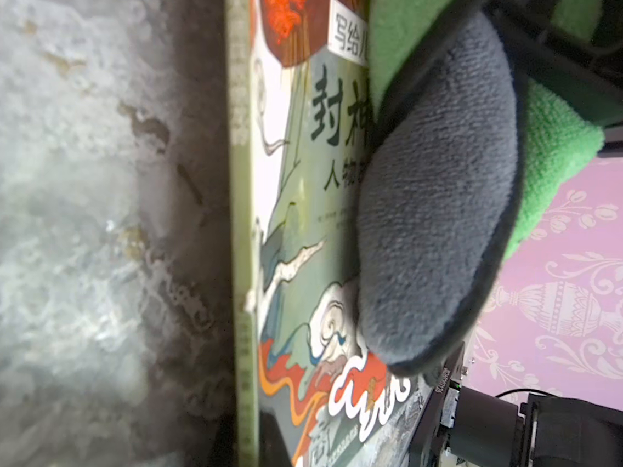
Depth of the spot at pixel [233, 445] from the viewer, in m? Reply in plain English. 0.080m from the camera.
What's the distance from my viewpoint to the spot at pixel [418, 449], in m? Reply in plain English. Maybe 0.328m.
Looking at this photo, what's the depth of the spot at pixel [582, 452], in m? Reply in plain English. It's roughly 0.348m from the lens.
What's the camera's distance to the book at [297, 218], in m? Reply in plain English. Approximately 0.102m.
How much farther into the scene does the spot at pixel [338, 294] lie than the spot at pixel [301, 192], in m? Reply in plain English. Something like 0.034m.
Distance from the book at [297, 218] to the spot at pixel [418, 449], in m? Reply in plain English. Estimated: 0.296m.
Please tell me whether the spot at pixel [137, 241] or the spot at pixel [392, 344] is farther from the camera. Reply in plain English. The spot at pixel [392, 344].
Determine the distance from the spot at pixel [338, 294] to the spot at pixel [233, 445]. I need it in m. Reply in plain English. Just about 0.065m.
